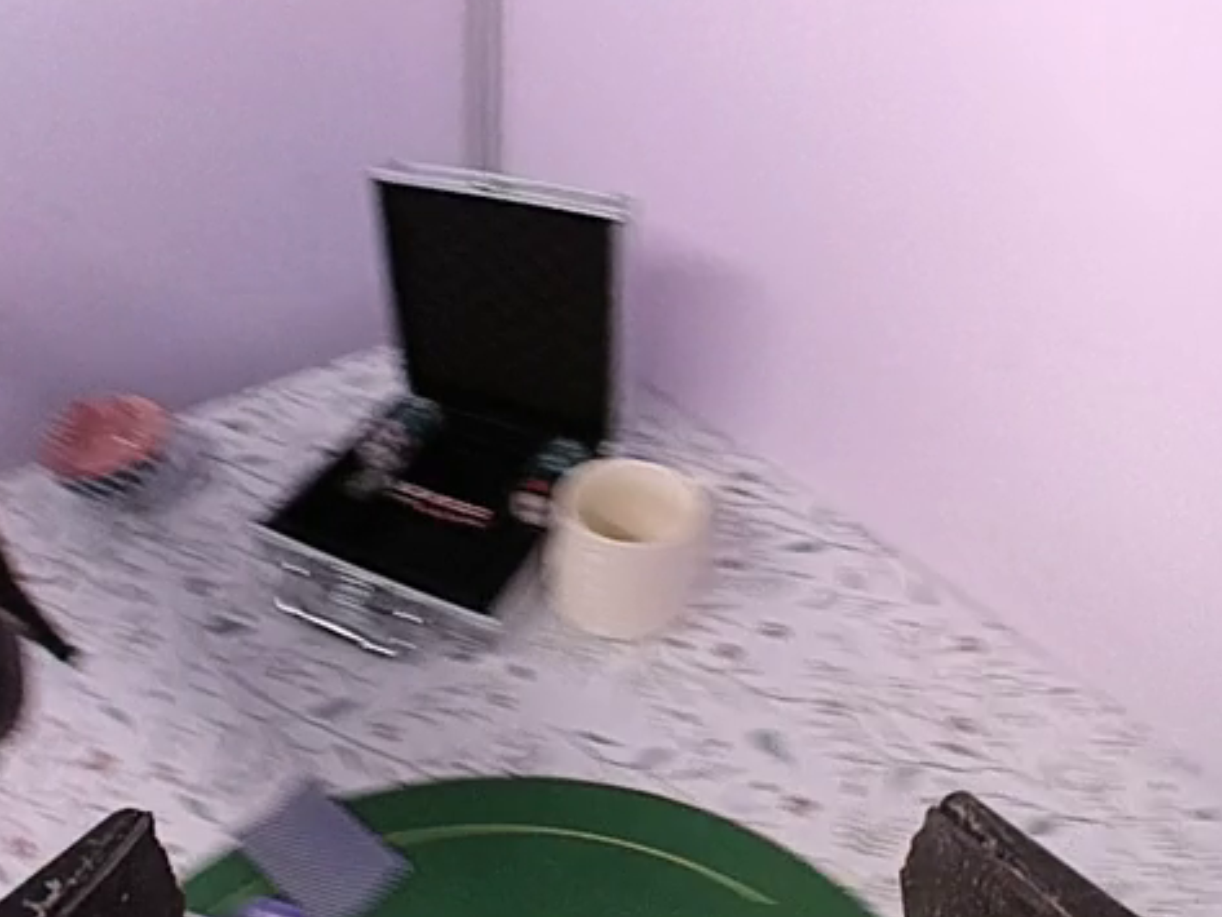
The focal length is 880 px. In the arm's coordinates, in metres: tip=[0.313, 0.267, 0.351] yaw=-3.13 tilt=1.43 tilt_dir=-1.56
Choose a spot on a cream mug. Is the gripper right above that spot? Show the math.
Cream mug: pixel (626, 546)
Spot straight below the gripper: below the picture
Gap right in the picture ≈ 0.053 m
Gap up in the picture ≈ 0.349 m
Picture right, in the arm's axes = (cos(yaw), sin(yaw)) = (cos(-3.13), sin(-3.13)) = (-1.000, -0.012)
Picture up, in the arm's axes = (-sin(yaw), cos(yaw)) = (0.012, -1.000)
Move = gap right · picture right + gap up · picture up = 0.053 · (-1.000, -0.012) + 0.349 · (0.012, -1.000) = (-0.049, -0.350) m
New position = tip + move = (0.313, 0.267) + (-0.049, -0.350) = (0.264, -0.083) m
Length of the move = √((-0.049)² + (-0.350)²) = 0.353 m
Lined up (within 0.02 m)? 0.353 ≥ 0.02, so no
